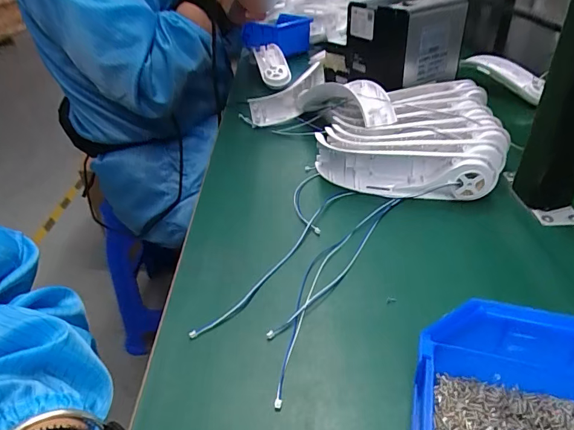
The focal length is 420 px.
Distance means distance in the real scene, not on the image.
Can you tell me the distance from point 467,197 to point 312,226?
16.7 centimetres

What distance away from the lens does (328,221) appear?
426mm

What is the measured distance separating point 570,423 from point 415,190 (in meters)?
0.251

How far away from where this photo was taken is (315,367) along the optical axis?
289 mm

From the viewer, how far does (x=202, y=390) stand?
283 millimetres

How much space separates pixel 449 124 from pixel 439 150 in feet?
0.238

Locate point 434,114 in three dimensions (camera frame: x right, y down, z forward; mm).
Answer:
(181, -124, 511)

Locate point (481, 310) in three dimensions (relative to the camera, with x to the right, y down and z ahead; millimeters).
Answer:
(110, 54, 235)

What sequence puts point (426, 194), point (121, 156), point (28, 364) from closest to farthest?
1. point (28, 364)
2. point (426, 194)
3. point (121, 156)

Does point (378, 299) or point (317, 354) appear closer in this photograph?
point (317, 354)

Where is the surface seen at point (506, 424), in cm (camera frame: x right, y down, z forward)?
(12.8, 12.3, 24.3)

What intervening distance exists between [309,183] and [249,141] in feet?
0.552

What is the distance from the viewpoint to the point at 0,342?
0.698 ft

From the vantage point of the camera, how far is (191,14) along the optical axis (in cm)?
65.2

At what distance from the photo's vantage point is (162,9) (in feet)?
1.999

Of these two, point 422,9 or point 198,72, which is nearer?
point 422,9

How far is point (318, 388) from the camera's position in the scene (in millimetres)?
276

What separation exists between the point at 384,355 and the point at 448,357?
0.167ft

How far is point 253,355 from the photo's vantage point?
30.3 centimetres

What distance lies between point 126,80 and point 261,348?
0.467 metres

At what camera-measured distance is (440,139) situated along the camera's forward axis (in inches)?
17.85

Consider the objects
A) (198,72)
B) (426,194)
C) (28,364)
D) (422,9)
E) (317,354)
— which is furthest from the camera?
(198,72)

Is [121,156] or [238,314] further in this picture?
[121,156]
